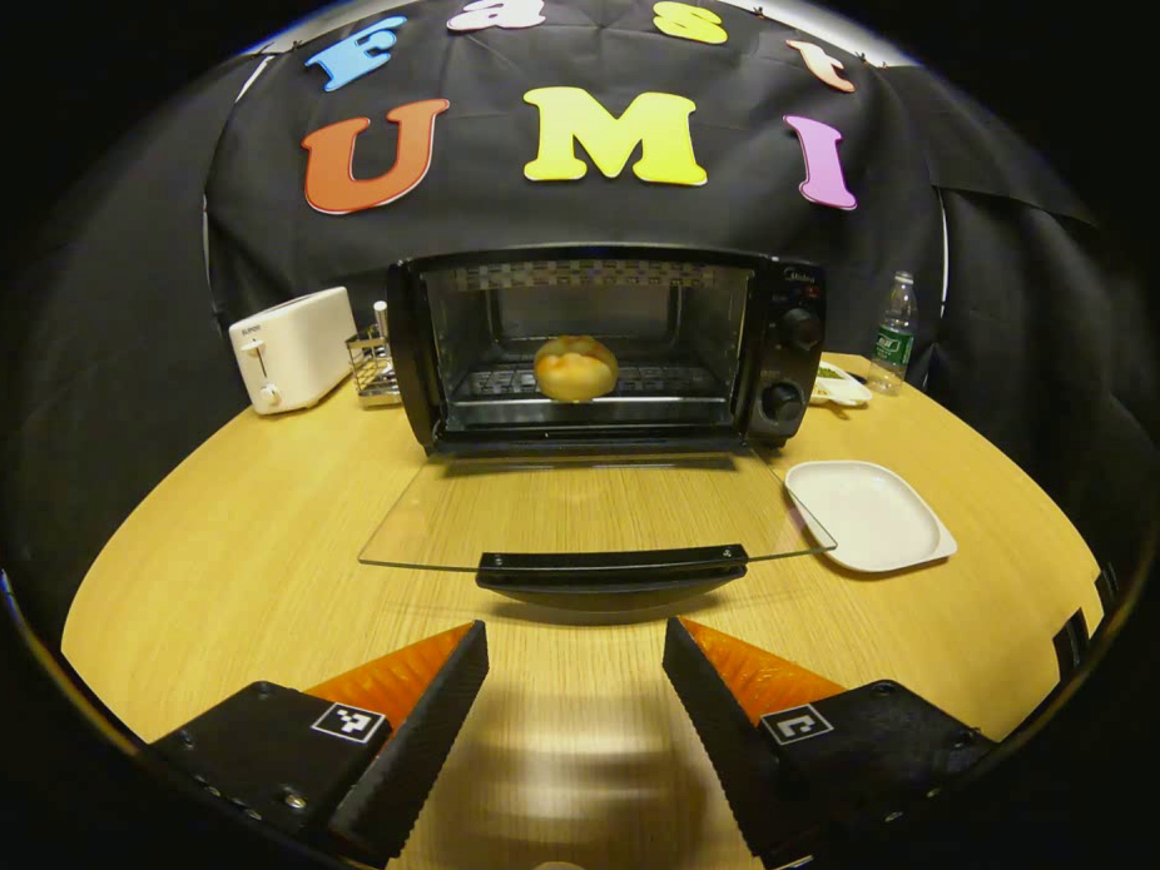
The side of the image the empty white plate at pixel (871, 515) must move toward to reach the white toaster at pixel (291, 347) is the left.
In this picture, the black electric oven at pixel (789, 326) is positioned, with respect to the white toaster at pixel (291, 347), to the right.
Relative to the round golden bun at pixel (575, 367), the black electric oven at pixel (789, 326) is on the right in the image.
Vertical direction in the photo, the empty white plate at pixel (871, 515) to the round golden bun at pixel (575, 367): up.
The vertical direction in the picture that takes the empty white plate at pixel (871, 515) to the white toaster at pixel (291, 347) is up.
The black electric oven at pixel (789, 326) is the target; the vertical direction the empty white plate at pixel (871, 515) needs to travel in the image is up.
